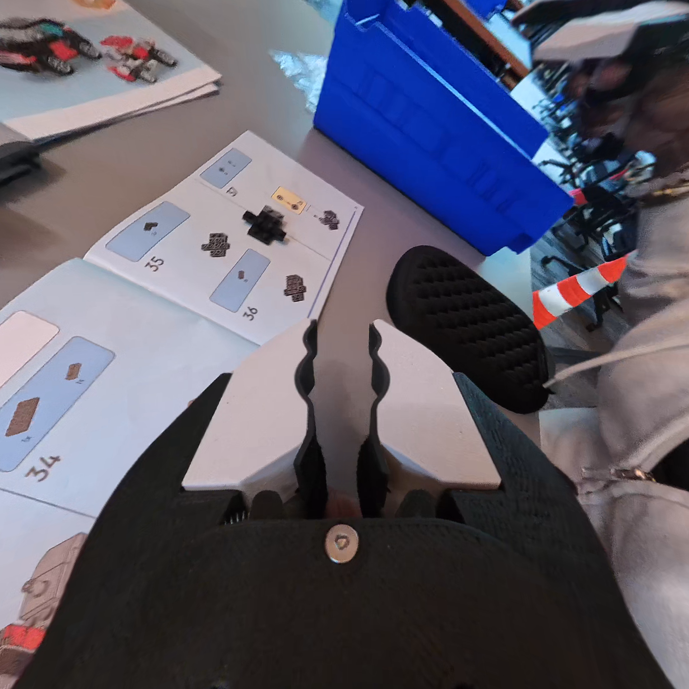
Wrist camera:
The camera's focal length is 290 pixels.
Between the point at [38, 139] and the point at [254, 388], the object deeper in the scene is the point at [38, 139].
The scene depth at the point at [636, 401] is 21.3 cm.
From where the picture was taken, the point at [267, 642] is about 3.9 cm away.
Comparing how far the point at [584, 123] and the point at [638, 511] are from the camera, the nearer is the point at [638, 511].
